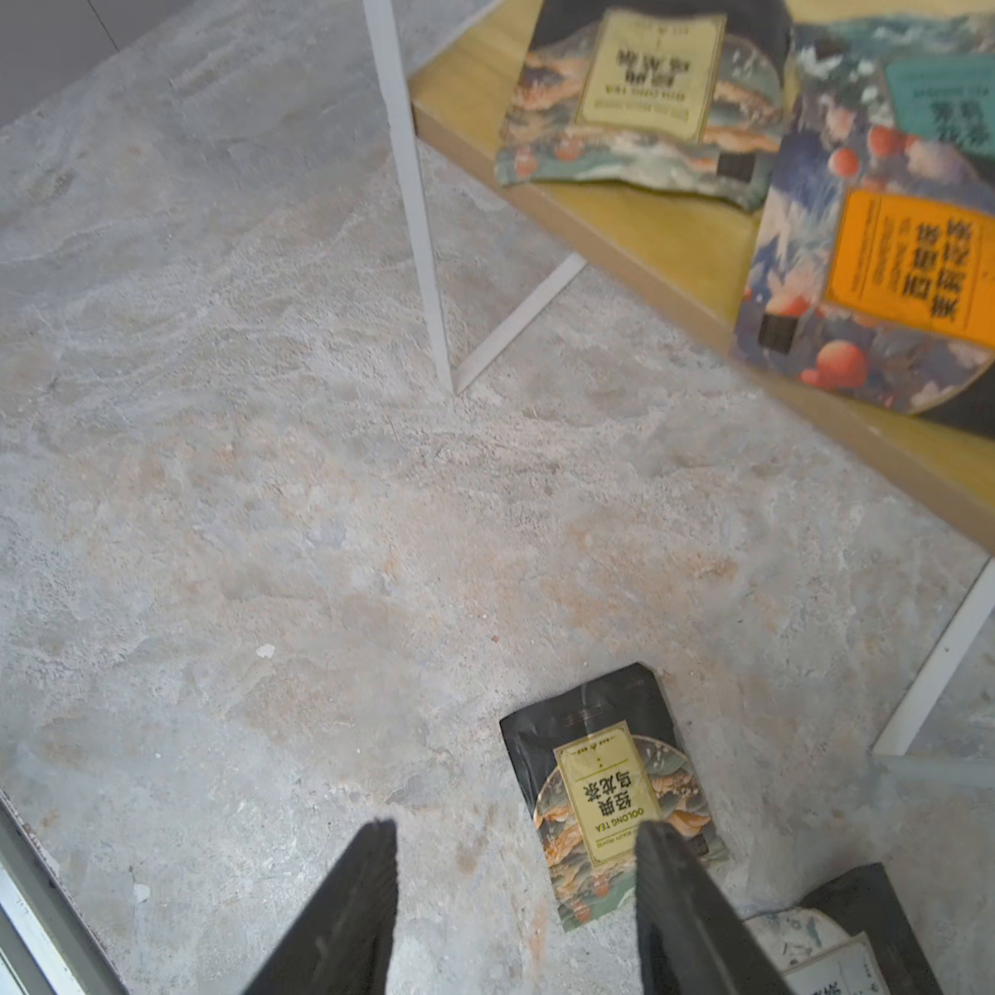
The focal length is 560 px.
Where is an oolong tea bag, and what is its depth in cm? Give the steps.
Location: (601, 764)
Opposite edges: (534, 824), (689, 761)
Apparent size = √((689 − 534)² + (824 − 761)²) = 167 px
Actual size ≈ 7.8 cm
Distance from the camera = focal length × actual size ÷ apparent size = 560 × 7.8 ÷ 167 = 26.2 cm
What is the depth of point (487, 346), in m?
0.34
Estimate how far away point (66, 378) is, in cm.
34.3
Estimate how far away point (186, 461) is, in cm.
32.2
